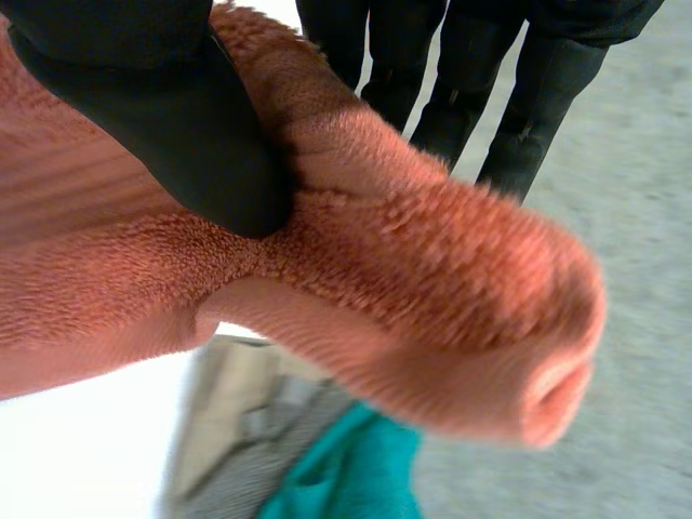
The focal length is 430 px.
Q1. What's the distance to the surface at (492, 132) from the camera position? A rough figure will do. Don't use digits.
A1. fifty-eight centimetres

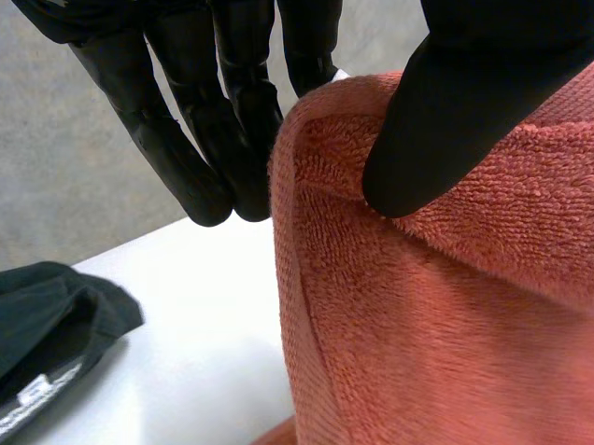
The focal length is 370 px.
Q2. What's the distance to the surface at (11, 47) from the camera position? A rough figure will do. Don't use digits.
A2. forty-nine centimetres

